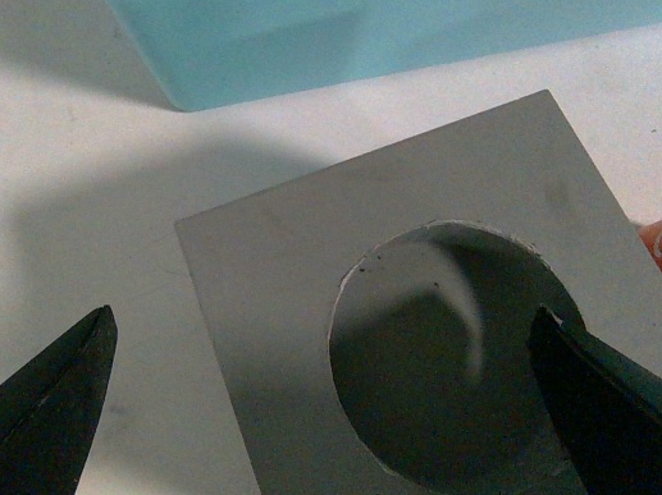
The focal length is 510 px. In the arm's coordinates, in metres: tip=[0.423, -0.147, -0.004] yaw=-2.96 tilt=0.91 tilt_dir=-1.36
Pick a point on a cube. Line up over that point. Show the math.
Cube: at (266, 276)
Spot straight below the gripper: (310, 312)
Error right in the picture ~ -0.009 m
Error up in the picture ~ 0.006 m
Picture right, in the arm's axes = (cos(yaw), sin(yaw)) = (cos(-2.96), sin(-2.96)) = (-0.984, -0.181)
Picture up, in the arm's axes = (-sin(yaw), cos(yaw)) = (0.181, -0.984)
Move = error right * picture right + error up * picture up = -0.009 * (-0.984, -0.181) + 0.006 * (0.181, -0.984) = (0.010, -0.004) m
New position = tip + move = (0.423, -0.147) + (0.010, -0.004) = (0.433, -0.151) m
Distance to move = sqrt(0.010**2 + (-0.004)**2) = 0.011 m
Lined up before the move (within 0.02 m)? 0.011 < 0.02, so yes
